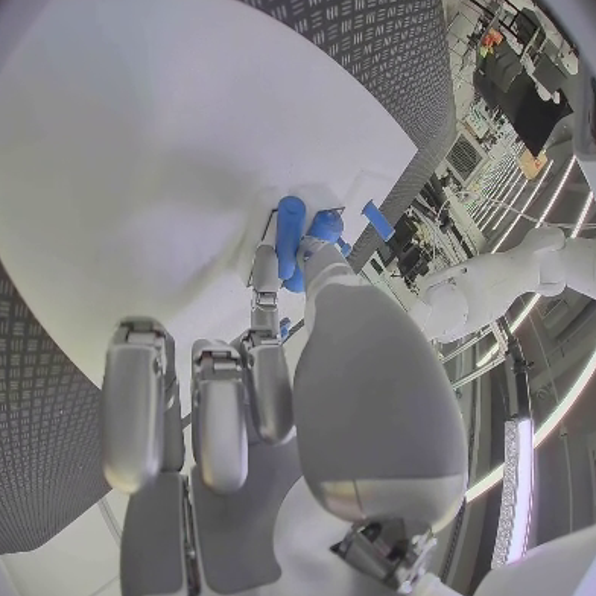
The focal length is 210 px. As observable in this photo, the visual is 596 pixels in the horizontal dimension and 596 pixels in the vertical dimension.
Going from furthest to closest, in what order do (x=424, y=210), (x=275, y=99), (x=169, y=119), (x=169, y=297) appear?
(x=424, y=210) → (x=169, y=297) → (x=275, y=99) → (x=169, y=119)

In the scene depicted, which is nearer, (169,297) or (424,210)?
(169,297)

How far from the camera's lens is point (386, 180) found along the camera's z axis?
238 mm

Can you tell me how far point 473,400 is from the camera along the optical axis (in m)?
1.54

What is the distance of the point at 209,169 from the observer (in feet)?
0.24

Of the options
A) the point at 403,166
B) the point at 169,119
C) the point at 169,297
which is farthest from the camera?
the point at 403,166

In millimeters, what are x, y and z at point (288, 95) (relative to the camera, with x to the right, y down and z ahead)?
(-4, -71, 74)

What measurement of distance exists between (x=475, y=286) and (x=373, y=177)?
287mm

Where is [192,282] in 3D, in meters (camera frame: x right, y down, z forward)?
(-0.061, -0.008, 0.109)

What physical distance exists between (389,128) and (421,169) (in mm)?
303

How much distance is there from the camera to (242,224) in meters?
0.11

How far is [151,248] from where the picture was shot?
74mm

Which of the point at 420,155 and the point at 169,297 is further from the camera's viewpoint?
the point at 420,155

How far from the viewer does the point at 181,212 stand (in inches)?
2.99

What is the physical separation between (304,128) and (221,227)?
6.0 centimetres

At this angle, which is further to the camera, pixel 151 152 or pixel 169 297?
pixel 169 297

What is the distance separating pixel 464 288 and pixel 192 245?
43.0 centimetres

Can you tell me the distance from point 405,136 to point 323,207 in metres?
0.16

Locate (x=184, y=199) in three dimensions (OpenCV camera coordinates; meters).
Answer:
(-0.046, -0.033, 0.073)

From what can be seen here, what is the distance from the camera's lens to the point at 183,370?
174 mm

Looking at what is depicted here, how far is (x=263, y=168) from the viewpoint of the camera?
0.310ft

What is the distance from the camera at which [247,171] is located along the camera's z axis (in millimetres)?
88
